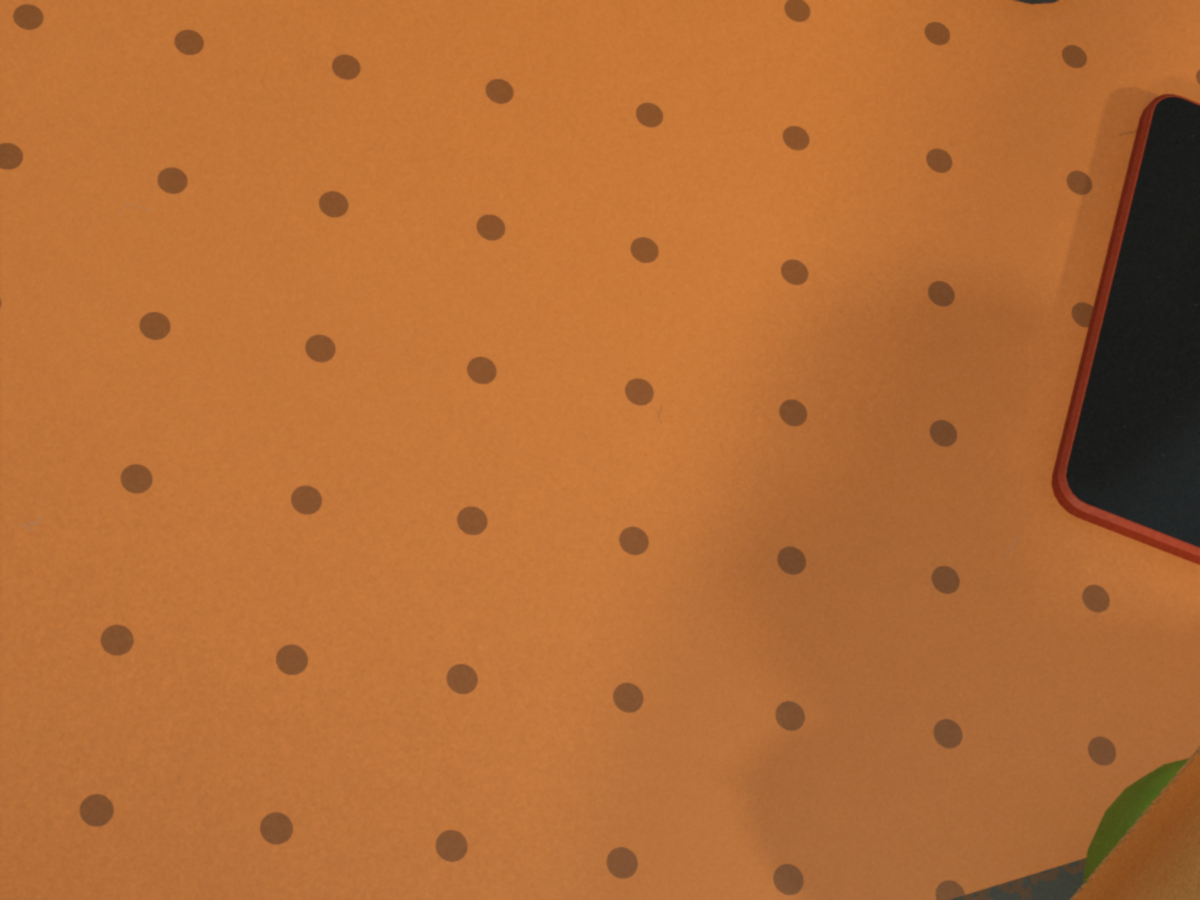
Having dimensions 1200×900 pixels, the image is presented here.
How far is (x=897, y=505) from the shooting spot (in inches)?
30.65

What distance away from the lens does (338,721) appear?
0.71m

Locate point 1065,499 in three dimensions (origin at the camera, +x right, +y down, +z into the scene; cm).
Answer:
(14.0, 1.5, 78.6)

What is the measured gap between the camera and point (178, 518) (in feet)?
2.38

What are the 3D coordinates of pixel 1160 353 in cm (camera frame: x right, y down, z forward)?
(17.4, -3.0, 81.1)

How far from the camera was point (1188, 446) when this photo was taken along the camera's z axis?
2.626ft

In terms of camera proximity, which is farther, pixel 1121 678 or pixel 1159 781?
pixel 1121 678

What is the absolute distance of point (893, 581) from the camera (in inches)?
30.25

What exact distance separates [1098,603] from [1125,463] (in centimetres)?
4.5

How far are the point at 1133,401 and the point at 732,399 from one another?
126 mm

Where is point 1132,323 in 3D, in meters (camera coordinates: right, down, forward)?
(0.165, -0.039, 0.813)

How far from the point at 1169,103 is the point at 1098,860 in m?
0.27

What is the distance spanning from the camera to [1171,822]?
231mm

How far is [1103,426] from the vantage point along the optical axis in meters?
0.80

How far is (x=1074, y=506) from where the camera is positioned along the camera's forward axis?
30.90 inches

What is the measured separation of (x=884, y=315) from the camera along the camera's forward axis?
803 millimetres

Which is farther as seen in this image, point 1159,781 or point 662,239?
point 662,239

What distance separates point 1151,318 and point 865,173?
3.93 inches

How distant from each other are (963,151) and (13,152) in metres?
0.30

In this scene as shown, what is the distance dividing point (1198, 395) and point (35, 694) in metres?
0.36
